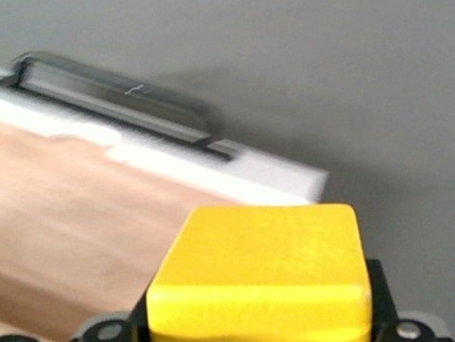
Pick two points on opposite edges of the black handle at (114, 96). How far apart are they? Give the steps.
Actual size ≈ 19.5 cm
Edges: (12, 65), (222, 129)
Apparent size = sqrt((222 - 12)^2 + (129 - 65)^2) = 220 px
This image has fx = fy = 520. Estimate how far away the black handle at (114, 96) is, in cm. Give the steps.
Distance from the camera = focal length * actual size / apparent size = 520 * 19.5 / 220 = 46.1 cm
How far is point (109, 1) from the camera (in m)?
0.506
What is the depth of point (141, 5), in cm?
50.2
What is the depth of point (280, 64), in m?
0.495
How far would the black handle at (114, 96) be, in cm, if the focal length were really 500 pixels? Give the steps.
Distance from the camera = focal length * actual size / apparent size = 500 * 19.5 / 220 = 44.3 cm
